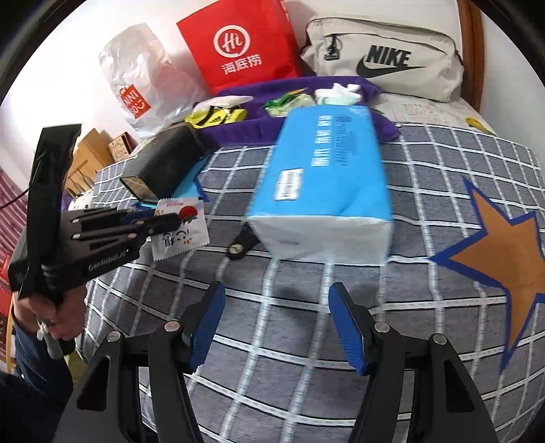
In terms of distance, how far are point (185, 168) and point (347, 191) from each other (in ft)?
0.826

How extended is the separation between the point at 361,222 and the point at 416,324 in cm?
7.5

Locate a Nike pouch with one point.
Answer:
(385, 58)

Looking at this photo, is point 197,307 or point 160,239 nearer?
point 197,307

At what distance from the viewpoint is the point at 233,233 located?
196 mm

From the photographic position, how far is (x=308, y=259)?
156mm

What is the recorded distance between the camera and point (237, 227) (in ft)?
0.653

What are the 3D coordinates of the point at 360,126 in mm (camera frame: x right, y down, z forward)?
(70, -89, 150)

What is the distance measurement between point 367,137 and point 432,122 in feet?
0.685

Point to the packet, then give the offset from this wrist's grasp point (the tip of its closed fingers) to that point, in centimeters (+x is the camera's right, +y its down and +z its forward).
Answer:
(181, 232), offset (-9.8, -3.6, 6.8)

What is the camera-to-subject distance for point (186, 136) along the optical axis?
10.47 inches

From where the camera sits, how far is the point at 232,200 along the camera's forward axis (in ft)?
0.737

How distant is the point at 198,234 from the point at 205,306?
0.418 feet

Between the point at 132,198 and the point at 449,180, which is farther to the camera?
the point at 132,198

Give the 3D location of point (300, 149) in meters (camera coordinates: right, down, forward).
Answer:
(0.018, -0.062, 0.148)

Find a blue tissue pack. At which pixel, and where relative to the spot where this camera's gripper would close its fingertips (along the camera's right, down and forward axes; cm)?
(324, 191), offset (2.7, -6.0, -0.9)

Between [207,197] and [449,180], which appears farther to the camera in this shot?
[207,197]

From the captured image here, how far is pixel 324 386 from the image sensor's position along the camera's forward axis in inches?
3.98

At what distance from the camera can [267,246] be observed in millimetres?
154

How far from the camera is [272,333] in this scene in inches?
5.34
